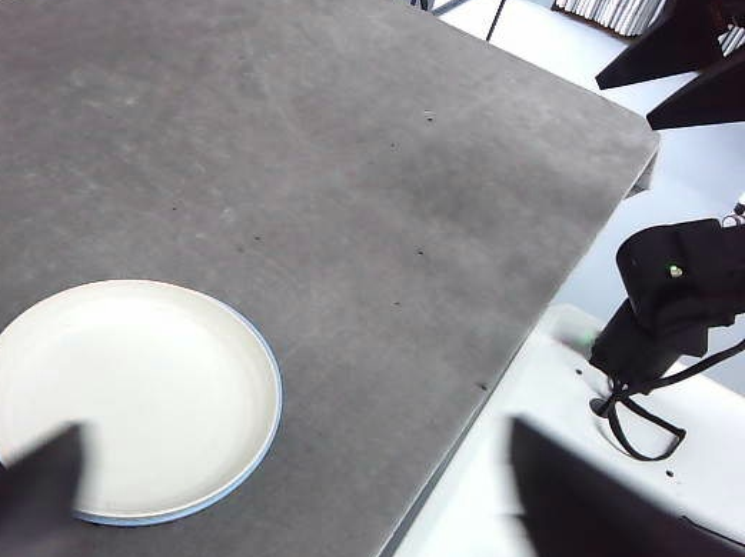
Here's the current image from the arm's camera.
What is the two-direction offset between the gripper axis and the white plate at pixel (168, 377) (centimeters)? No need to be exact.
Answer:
Shift 10 centimeters to the left and 17 centimeters down.
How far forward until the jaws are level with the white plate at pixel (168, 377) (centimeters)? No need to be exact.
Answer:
Something like 33 centimeters.
